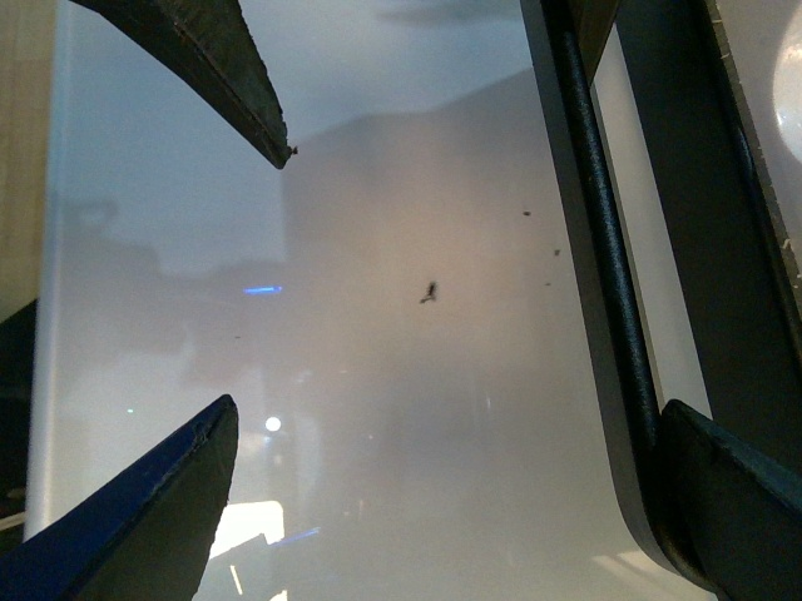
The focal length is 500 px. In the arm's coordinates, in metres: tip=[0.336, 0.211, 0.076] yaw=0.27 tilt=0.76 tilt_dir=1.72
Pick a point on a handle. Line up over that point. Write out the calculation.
Handle: at (603, 251)
Going straight down, the gripper lands at: (379, 419)
Offset right in the image ~ 0.030 m
Offset up in the image ~ 0.033 m
Image right, in the arm's axes = (cos(yaw), sin(yaw)) = (cos(0.27), sin(0.27)) = (0.964, 0.267)
Image up, in the arm's axes = (-sin(yaw), cos(yaw)) = (-0.267, 0.964)
Move = offset right * image right + offset up * image up = 0.030 * (0.964, 0.267) + 0.033 * (-0.267, 0.964) = (0.020, 0.040) m
New position = tip + move = (0.336, 0.211) + (0.020, 0.040) = (0.356, 0.251) m
Length of the move = sqrt(0.020**2 + 0.040**2) = 0.045 m
Lined up to begin with (within 0.02 m)? 0.045 >= 0.02, so no
